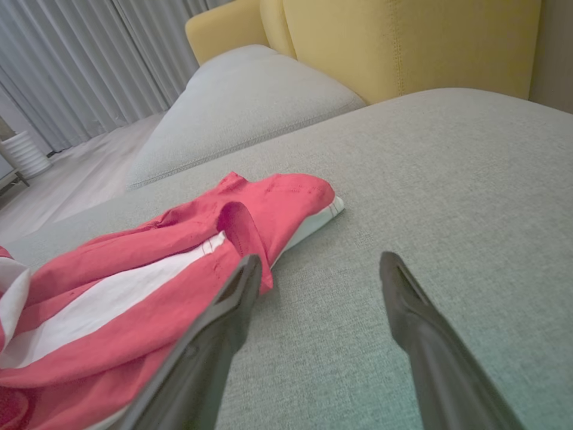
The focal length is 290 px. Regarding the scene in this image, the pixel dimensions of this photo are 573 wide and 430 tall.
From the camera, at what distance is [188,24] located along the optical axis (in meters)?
2.584

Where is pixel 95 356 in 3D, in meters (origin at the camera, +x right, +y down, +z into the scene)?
(-0.105, 0.078, 0.164)

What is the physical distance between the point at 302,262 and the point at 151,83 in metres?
3.858

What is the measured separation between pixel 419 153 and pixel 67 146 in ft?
13.970

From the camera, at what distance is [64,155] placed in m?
3.318

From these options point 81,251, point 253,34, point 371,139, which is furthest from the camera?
point 253,34

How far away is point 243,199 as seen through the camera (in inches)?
10.69

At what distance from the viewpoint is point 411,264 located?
0.172 meters

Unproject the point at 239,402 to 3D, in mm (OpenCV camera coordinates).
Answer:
(-24, 94, 143)

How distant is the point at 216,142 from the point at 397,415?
586mm

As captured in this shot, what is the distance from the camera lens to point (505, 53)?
51.7 centimetres

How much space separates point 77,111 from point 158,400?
4214 mm

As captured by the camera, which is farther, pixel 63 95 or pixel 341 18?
pixel 63 95

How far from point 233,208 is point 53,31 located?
4049 mm

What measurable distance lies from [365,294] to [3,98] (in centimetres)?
423.9

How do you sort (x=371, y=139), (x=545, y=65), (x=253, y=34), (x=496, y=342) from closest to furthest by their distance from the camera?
(x=496, y=342) < (x=371, y=139) < (x=545, y=65) < (x=253, y=34)

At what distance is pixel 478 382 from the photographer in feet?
0.179

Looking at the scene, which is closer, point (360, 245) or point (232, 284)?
point (232, 284)

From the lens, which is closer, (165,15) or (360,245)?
(360,245)

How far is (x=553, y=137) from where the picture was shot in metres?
0.231

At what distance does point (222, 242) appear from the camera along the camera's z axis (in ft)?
0.622

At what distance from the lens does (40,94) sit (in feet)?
10.885

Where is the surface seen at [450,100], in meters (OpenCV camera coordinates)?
(0.210, -0.148, 0.368)
